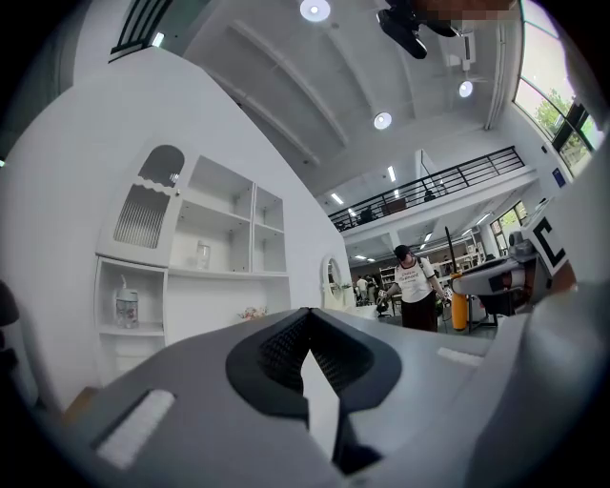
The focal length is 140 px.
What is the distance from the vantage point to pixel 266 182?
4.474 ft

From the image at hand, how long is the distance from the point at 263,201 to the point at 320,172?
5.118 meters

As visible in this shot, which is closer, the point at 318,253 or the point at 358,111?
the point at 318,253

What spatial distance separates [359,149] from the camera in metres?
4.614

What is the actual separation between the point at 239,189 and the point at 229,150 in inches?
18.39

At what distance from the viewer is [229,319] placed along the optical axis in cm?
76.1

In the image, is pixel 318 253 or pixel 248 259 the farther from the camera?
pixel 318 253

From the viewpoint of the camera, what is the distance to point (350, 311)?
171.8cm

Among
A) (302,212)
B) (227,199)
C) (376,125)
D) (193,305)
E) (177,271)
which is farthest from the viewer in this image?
(376,125)

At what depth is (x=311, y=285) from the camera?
4.885ft

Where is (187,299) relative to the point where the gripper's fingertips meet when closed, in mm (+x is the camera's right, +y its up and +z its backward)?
(-638, -260, -499)

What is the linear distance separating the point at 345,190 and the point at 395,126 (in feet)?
10.021

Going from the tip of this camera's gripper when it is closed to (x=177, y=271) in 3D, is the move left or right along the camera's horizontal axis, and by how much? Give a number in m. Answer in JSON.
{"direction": "left", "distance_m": 0.550}

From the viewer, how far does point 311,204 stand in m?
2.064

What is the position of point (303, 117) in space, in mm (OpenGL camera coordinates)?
(-63, 3858, -3674)

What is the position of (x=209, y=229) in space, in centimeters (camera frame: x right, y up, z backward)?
(-60.7, 7.6, -80.8)

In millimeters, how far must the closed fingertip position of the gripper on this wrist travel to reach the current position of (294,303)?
1215

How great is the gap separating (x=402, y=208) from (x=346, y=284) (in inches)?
132.15

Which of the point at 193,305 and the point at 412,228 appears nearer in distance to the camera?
the point at 193,305

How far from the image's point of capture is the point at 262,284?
1.037 m

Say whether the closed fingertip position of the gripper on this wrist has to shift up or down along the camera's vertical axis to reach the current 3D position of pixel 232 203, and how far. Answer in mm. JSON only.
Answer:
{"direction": "up", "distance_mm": 336}

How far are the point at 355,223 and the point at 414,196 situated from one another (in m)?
2.067

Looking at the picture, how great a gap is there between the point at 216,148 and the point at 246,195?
1.754 feet

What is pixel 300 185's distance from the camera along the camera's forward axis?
6.464ft

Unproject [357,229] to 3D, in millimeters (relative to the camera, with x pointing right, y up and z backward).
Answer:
(1597, 368, -4240)

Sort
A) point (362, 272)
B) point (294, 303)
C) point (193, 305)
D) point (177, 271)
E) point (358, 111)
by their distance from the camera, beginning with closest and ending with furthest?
point (177, 271) < point (193, 305) < point (294, 303) < point (358, 111) < point (362, 272)

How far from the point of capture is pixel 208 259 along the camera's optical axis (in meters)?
0.612
